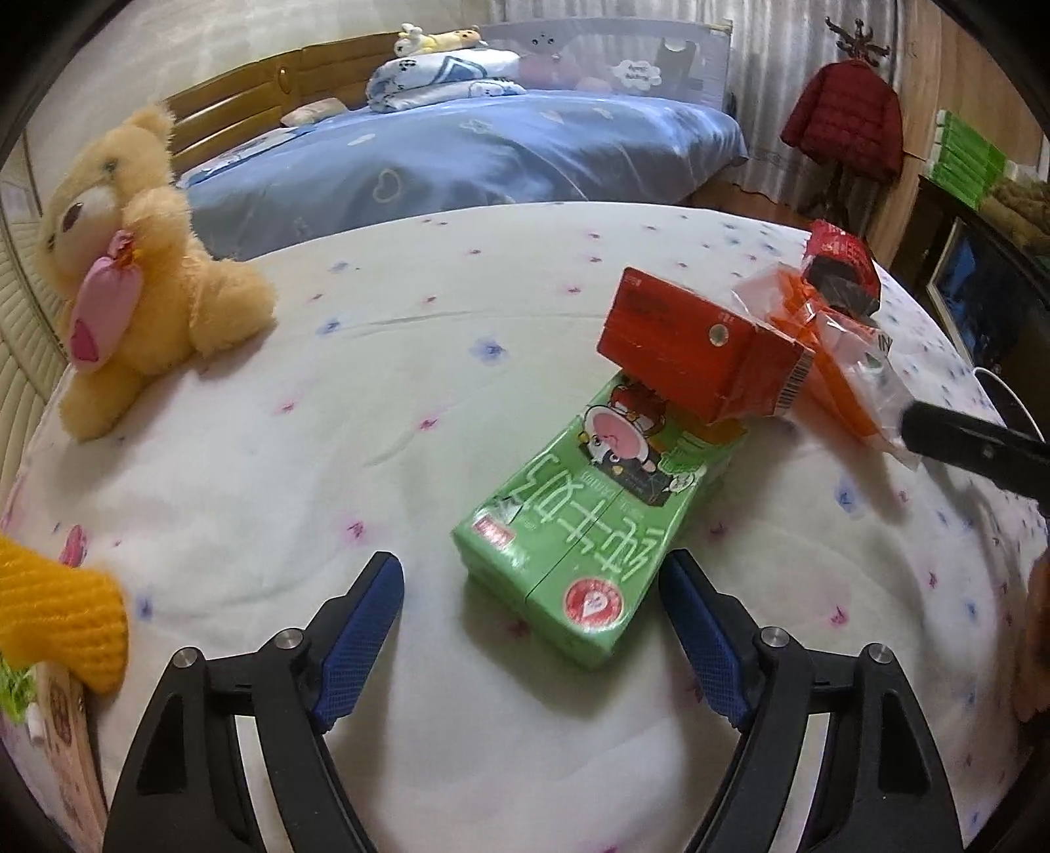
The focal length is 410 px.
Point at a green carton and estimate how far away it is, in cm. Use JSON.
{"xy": [585, 525], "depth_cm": 10.5}
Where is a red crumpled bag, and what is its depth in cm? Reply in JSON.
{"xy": [844, 263], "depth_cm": 18.5}
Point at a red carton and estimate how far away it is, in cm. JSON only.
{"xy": [703, 355], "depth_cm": 10.4}
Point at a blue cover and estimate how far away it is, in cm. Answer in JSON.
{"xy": [460, 151], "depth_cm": 36.5}
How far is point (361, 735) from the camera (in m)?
0.09
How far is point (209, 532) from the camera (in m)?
0.13
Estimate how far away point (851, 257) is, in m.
0.19
